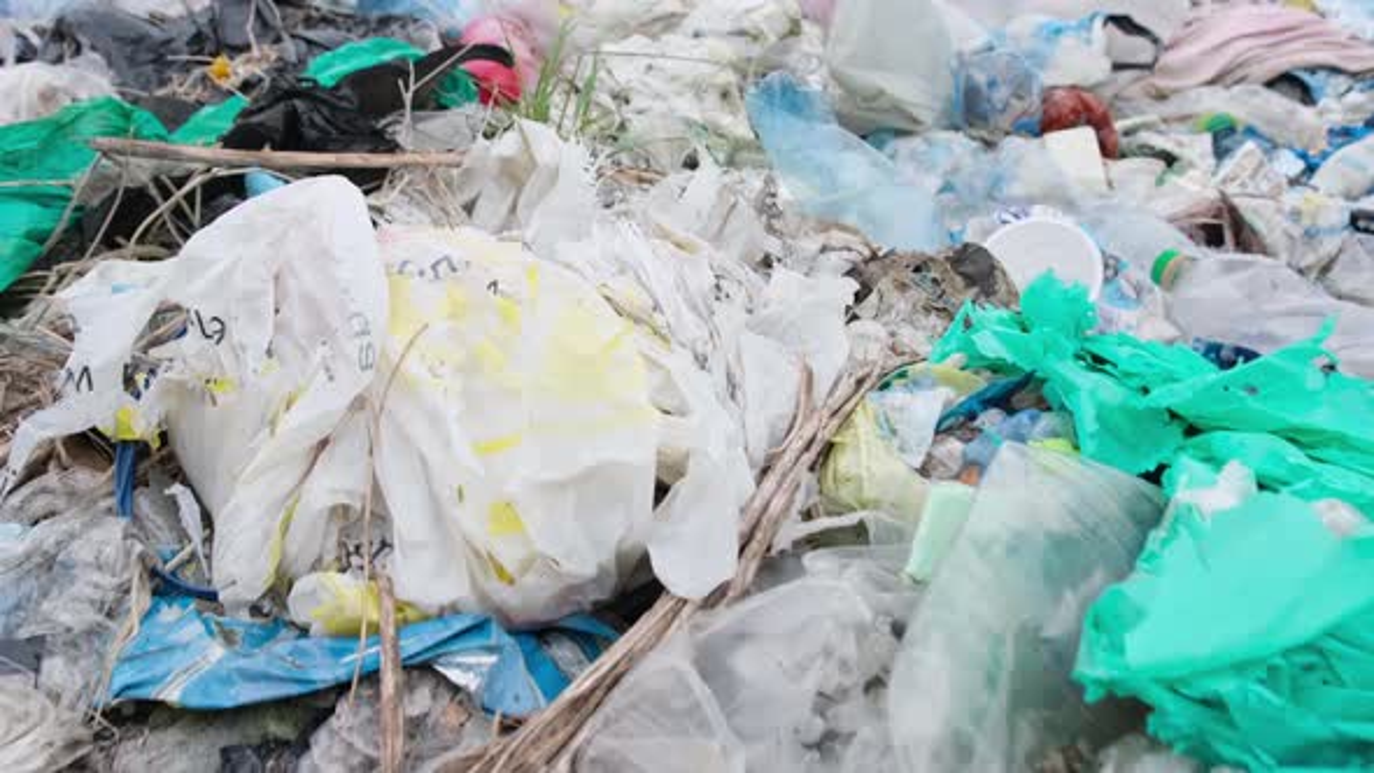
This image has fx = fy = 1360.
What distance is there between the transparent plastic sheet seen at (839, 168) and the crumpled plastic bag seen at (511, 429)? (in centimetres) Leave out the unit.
69
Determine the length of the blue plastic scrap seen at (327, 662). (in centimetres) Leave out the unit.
26
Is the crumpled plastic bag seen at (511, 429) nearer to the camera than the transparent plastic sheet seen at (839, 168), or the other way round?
crumpled plastic bag
